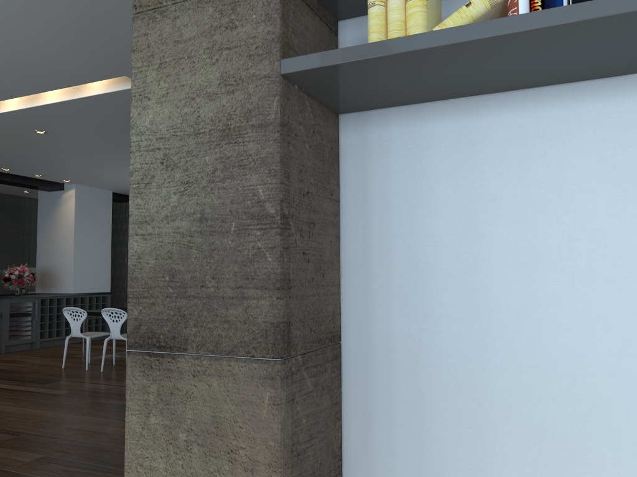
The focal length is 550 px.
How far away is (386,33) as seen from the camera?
4.62 ft

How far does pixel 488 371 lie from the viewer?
1569mm

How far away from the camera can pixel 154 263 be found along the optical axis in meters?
1.57

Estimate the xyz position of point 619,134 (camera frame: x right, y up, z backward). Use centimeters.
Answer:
(80, 28, -147)

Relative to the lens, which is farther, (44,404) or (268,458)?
(44,404)

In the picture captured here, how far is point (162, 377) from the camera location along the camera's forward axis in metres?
1.54

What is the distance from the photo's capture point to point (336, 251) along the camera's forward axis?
1746 millimetres

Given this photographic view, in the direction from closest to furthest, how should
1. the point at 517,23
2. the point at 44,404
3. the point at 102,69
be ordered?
the point at 517,23 → the point at 102,69 → the point at 44,404

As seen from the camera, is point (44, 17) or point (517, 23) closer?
point (517, 23)

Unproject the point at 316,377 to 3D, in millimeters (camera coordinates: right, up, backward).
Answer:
(-6, -399, -1576)

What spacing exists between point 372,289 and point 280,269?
0.42m

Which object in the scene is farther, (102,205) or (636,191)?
(102,205)

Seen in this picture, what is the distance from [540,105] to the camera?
5.10 ft

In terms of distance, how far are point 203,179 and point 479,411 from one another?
1.02 metres

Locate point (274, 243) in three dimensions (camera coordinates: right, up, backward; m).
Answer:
(-0.11, -0.01, -1.42)

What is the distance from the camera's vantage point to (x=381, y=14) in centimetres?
140

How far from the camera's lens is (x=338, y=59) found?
54.3 inches

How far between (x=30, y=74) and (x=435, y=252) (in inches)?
178

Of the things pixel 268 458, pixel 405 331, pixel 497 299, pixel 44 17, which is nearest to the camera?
pixel 268 458

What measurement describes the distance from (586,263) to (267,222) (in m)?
0.86

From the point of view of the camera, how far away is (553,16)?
1177mm

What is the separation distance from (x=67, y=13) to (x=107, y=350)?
22.2 feet

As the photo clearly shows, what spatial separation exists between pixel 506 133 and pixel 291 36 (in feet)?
2.19
